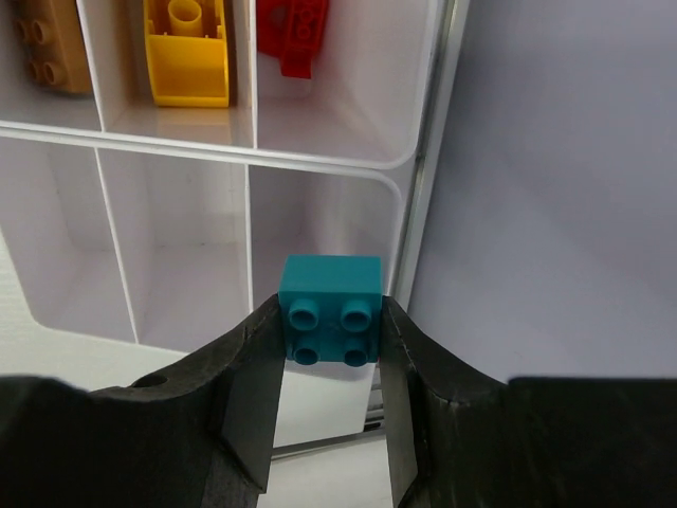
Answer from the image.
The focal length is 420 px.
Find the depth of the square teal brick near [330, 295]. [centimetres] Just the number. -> 13.2
